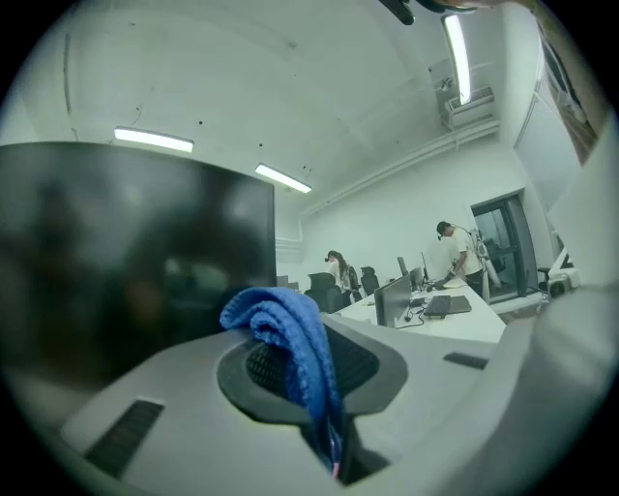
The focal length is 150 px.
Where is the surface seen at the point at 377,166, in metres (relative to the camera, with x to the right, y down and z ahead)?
(1.667, -1.909, 3.069)

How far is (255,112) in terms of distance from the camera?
1662 mm

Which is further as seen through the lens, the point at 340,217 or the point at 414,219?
the point at 340,217

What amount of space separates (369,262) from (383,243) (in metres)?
0.485

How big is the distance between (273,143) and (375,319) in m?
2.933

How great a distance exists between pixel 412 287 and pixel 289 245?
3146 millimetres

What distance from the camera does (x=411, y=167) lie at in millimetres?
2369

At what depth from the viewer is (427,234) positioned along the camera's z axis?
223.0 cm

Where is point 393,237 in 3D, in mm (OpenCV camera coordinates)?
(1697, -155, 2682)

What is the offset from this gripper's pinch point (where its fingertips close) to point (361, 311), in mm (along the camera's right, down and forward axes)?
(477, 550, 1119)

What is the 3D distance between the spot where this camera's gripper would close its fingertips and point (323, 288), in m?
1.355

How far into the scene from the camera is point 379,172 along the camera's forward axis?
97.68 inches

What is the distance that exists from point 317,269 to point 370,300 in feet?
7.860

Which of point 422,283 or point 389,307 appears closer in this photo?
point 389,307

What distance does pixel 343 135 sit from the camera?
2.248 metres

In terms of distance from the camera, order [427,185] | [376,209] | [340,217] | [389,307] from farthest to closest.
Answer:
[340,217]
[376,209]
[427,185]
[389,307]

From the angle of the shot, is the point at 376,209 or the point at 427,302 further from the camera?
the point at 376,209

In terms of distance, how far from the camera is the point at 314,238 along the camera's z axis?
4.032 meters

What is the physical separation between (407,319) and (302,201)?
3862 mm

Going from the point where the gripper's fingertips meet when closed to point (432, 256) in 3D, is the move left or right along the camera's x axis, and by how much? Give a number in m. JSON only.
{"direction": "right", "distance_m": 2.235}

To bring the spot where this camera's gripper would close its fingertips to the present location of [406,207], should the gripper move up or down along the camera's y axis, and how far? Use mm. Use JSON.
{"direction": "up", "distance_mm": 791}

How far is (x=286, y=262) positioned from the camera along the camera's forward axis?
4.156 m

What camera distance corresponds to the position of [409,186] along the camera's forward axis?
2.431m

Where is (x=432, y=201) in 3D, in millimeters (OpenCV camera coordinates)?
(2289, -802, 2152)

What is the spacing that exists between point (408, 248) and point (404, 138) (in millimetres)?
2232

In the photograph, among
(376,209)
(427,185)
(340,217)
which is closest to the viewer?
(427,185)

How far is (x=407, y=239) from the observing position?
2.492 metres
